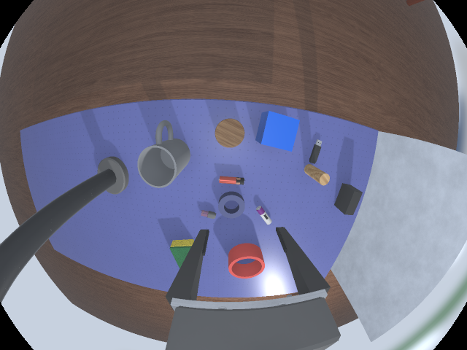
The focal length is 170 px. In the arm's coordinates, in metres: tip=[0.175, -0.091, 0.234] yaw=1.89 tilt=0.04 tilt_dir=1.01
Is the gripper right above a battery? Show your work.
Battery: pixel (231, 180)
Where the gripper would land: (234, 175)
Offset right in the picture ≈ -0.006 m
Offset up in the picture ≈ -0.006 m
Picture right, in the arm's axes = (cos(yaw), sin(yaw)) = (cos(1.89), sin(1.89)) = (-0.314, 0.949)
Picture up, in the arm's axes = (-sin(yaw), cos(yaw)) = (-0.949, -0.314)
Move = offset right · picture right + offset up · picture up = -0.006 · (-0.314, 0.949) + (-0.006) · (-0.949, -0.314) = (0.008, -0.004) m
Target = tip + move = (0.175, -0.091) + (0.008, -0.004) = (0.183, -0.095) m
Length of the move = √(0.008² + (-0.004)²) = 0.009 m
Lined up (within 0.02 m)? 0.009 < 0.02, so yes
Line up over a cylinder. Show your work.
Cylinder: pixel (229, 133)
Where the gripper would land: (234, 175)
Offset right in the picture ≈ -0.010 m
Offset up in the picture ≈ 0.089 m
Picture right, in the arm's axes = (cos(yaw), sin(yaw)) = (cos(1.89), sin(1.89)) = (-0.314, 0.949)
Picture up, in the arm's axes = (-sin(yaw), cos(yaw)) = (-0.949, -0.314)
Move = offset right · picture right + offset up · picture up = -0.010 · (-0.314, 0.949) + 0.089 · (-0.949, -0.314) = (-0.081, -0.037) m
Target = tip + move = (0.175, -0.091) + (-0.081, -0.037) = (0.094, -0.128) m
Length of the move = √((-0.081)² + (-0.037)²) = 0.089 m
Lined up to begin with (within 0.02 m)? 0.089 ≥ 0.02, so no
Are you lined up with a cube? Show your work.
Cube: pixel (277, 130)
Where the gripper would land: (234, 175)
Offset right in the picture ≈ 0.070 m
Offset up in the picture ≈ 0.094 m
Picture right, in the arm's axes = (cos(yaw), sin(yaw)) = (cos(1.89), sin(1.89)) = (-0.314, 0.949)
Picture up, in the arm's axes = (-sin(yaw), cos(yaw)) = (-0.949, -0.314)
Move = offset right · picture right + offset up · picture up = 0.070 · (-0.314, 0.949) + 0.094 · (-0.949, -0.314) = (-0.111, 0.037) m
Target = tip + move = (0.175, -0.091) + (-0.111, 0.037) = (0.064, -0.054) m
Length of the move = √((-0.111)² + 0.037²) = 0.117 m
Lined up (within 0.02 m)? 0.117 ≥ 0.02, so no
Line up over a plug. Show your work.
Plug: pixel (209, 214)
Where the gripper would land: (234, 175)
Offset right in the picture ≈ -0.058 m
Offset up in the picture ≈ -0.085 m
Picture right, in the arm's axes = (cos(yaw), sin(yaw)) = (cos(1.89), sin(1.89)) = (-0.314, 0.949)
Picture up, in the arm's axes = (-sin(yaw), cos(yaw)) = (-0.949, -0.314)
Move = offset right · picture right + offset up · picture up = -0.058 · (-0.314, 0.949) + (-0.085) · (-0.949, -0.314) = (0.099, -0.028) m
Target = tip + move = (0.175, -0.091) + (0.099, -0.028) = (0.274, -0.119) m
Length of the move = √(0.099² + (-0.028)²) = 0.103 m
Lined up to begin with (within 0.02 m)? 0.103 ≥ 0.02, so no
